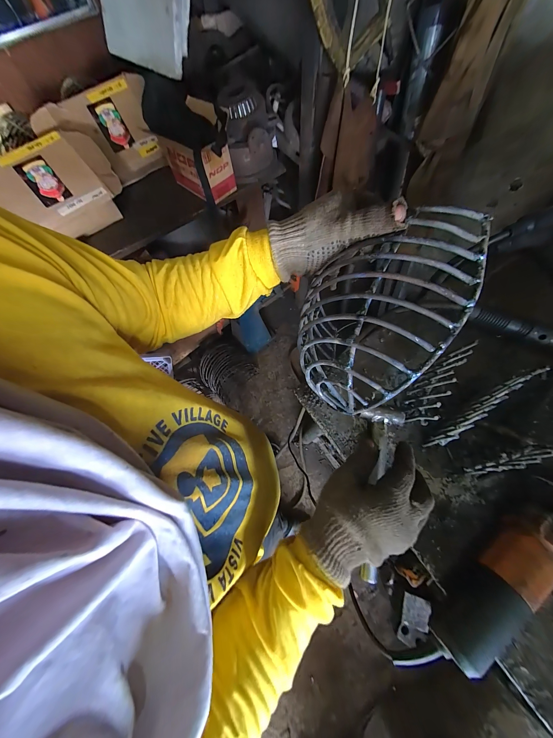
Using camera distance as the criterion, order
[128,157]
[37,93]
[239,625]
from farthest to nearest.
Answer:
[37,93] → [128,157] → [239,625]

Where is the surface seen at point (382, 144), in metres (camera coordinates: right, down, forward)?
(0.338, -0.718, 0.790)

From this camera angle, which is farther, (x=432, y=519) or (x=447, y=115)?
(x=447, y=115)

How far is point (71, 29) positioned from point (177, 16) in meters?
0.730

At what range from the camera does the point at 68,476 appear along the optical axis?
13.2 centimetres

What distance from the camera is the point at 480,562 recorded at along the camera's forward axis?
0.326 meters

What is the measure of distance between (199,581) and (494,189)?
1.206 m

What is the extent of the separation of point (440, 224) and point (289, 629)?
39.9 centimetres

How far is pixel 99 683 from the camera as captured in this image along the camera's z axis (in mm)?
127

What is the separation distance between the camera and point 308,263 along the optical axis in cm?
27.9

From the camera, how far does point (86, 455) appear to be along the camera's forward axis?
0.129 metres

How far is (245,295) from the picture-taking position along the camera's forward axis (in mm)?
310

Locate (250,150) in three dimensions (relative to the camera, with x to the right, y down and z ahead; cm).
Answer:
(-8.0, -66.9, 75.7)

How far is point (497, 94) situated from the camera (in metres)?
0.668

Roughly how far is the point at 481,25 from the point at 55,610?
3.441 ft

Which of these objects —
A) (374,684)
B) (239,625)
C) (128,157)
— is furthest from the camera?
(374,684)

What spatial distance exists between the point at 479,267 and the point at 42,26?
6.293ft

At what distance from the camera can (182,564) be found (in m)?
0.165

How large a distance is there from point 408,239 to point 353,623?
1.426 metres

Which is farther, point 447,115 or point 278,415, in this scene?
point 278,415

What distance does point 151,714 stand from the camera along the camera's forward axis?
0.465 feet

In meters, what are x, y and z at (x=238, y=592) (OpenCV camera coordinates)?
(-0.043, 0.257, 0.284)
